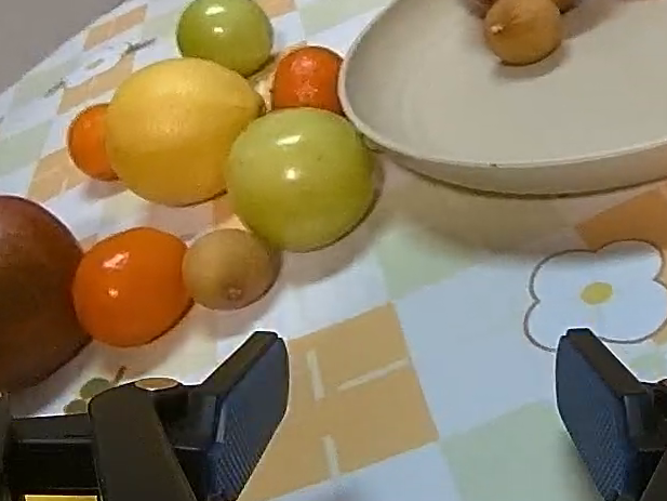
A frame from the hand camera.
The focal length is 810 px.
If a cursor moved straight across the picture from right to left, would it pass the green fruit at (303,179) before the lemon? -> yes
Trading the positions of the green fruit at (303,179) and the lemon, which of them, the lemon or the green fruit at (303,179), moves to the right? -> the lemon
